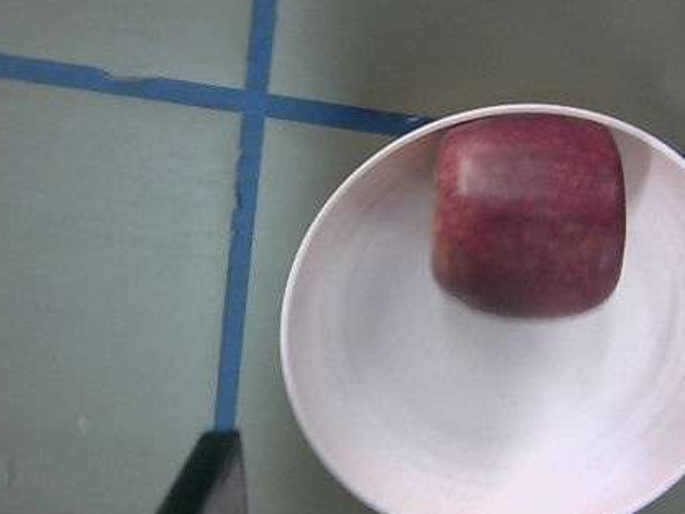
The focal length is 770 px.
If the apple were dragged vertically to the bottom of the photo, would the bottom-right quarter contain it?
(a) yes (b) no
a
If the camera pans steadily, which direction, right or left, makes the apple drop out of view soonest?
(a) left (b) right
a
